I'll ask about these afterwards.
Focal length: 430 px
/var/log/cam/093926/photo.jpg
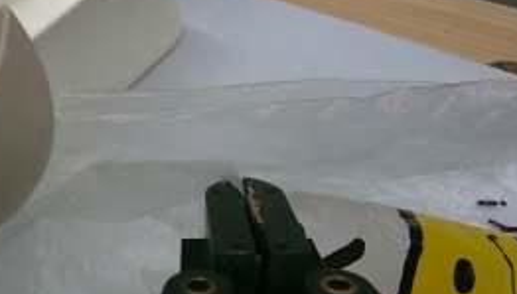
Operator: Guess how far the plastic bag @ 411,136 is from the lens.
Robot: Approx. 11.0 inches
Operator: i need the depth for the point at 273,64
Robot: Approx. 13.0 inches
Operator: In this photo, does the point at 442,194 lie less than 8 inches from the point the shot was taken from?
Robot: Nope
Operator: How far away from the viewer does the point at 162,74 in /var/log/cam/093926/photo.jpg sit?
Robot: Approx. 13.0 inches
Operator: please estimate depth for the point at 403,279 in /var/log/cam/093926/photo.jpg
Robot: Approx. 8.7 inches
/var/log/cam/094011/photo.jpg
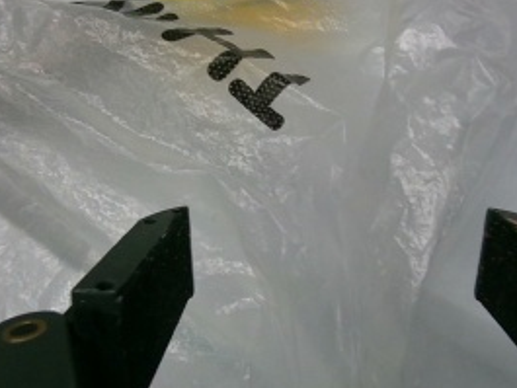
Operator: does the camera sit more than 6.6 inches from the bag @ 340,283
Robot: Nope
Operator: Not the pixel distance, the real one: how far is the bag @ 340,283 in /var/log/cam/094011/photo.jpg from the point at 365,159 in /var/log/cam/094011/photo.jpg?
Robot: Approx. 1.7 inches
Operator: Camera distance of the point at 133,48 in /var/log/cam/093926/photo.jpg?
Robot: Approx. 11.8 inches
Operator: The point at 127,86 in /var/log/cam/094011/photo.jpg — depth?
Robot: Approx. 7.3 inches
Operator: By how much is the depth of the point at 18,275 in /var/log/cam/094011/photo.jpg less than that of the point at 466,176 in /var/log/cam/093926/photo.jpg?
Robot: 4.2 inches
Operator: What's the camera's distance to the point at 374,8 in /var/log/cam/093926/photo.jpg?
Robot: Approx. 15.5 inches
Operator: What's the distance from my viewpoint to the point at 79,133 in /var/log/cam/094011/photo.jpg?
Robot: Approx. 7.1 inches
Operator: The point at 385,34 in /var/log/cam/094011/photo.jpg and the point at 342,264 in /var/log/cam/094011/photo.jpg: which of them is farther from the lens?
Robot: The point at 385,34 in /var/log/cam/094011/photo.jpg
